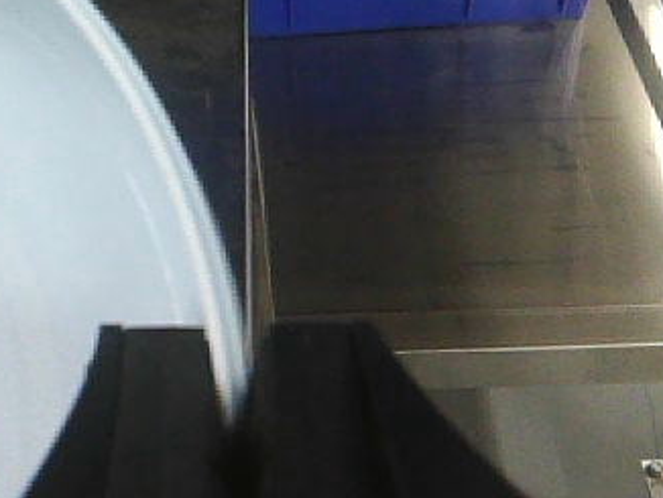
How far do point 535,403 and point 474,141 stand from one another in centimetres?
39.2

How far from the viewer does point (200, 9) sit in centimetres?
48.5

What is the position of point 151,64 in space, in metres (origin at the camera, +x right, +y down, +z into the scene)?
(-0.083, -0.086, 0.459)

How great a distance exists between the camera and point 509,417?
4.144ft

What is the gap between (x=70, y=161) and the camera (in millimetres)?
149

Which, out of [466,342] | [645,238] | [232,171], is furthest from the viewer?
[645,238]

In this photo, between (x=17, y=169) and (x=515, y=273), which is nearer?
(x=17, y=169)

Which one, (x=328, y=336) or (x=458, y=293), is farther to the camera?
(x=458, y=293)

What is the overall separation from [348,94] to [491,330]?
1.089ft

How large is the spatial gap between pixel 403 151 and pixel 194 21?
21.93 inches

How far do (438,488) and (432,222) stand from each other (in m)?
0.874

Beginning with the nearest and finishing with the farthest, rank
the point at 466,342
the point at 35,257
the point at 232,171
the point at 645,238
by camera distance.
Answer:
1. the point at 35,257
2. the point at 232,171
3. the point at 466,342
4. the point at 645,238

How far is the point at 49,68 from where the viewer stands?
0.146 metres

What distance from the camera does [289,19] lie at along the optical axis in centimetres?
111.7

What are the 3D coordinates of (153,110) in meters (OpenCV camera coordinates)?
(-0.023, -0.018, 0.130)

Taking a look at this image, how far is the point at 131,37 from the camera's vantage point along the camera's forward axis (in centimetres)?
47.3

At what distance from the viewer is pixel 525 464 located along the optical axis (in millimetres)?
1224

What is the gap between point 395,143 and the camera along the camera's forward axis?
3.365 ft

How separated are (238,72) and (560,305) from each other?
509 mm

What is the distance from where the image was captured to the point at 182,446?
9.5cm

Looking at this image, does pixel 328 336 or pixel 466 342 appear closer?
pixel 328 336

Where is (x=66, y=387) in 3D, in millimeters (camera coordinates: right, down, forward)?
(-39, 20, 150)

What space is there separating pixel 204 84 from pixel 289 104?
0.623 metres
